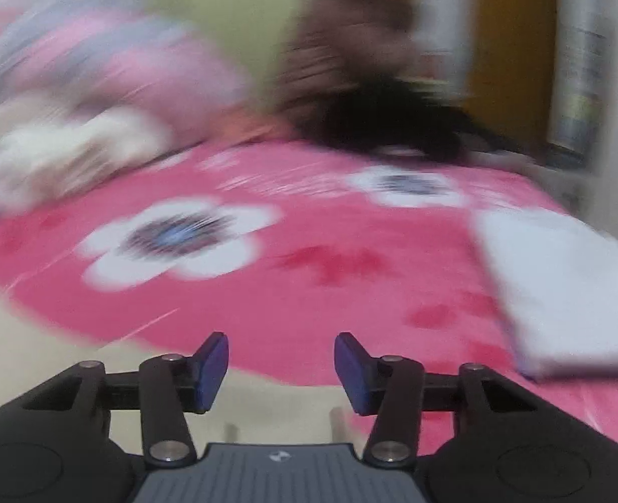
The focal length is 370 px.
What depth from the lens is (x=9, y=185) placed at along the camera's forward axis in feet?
1.653

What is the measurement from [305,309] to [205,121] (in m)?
0.678

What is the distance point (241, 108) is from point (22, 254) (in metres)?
0.773

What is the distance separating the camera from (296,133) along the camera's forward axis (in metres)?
0.956

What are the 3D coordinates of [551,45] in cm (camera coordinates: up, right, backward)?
(138.0, 167.8, -186.1)

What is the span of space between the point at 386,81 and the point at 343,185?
331 millimetres

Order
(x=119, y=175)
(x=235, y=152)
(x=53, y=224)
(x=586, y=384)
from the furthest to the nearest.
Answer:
(x=235, y=152) → (x=119, y=175) → (x=53, y=224) → (x=586, y=384)

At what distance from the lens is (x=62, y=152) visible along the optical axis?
1.779ft

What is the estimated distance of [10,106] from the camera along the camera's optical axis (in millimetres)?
648

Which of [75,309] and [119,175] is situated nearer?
[75,309]

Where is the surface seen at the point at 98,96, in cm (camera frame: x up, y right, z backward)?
(35.4, -46.8, -69.5)

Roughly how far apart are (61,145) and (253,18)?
1803mm

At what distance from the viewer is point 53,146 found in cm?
54.4

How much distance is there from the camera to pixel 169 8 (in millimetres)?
1891

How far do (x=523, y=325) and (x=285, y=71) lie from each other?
0.897 meters

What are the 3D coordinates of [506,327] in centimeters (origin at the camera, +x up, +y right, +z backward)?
(-7.6, 20.3, -34.0)

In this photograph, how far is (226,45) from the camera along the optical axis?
6.522 ft

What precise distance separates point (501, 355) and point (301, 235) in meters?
0.283

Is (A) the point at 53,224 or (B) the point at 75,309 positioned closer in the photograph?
(B) the point at 75,309

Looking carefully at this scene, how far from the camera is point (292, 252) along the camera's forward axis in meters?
0.442

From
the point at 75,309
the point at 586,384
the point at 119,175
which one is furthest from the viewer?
the point at 119,175

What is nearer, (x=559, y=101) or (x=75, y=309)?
(x=75, y=309)

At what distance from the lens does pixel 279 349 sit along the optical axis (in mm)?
301
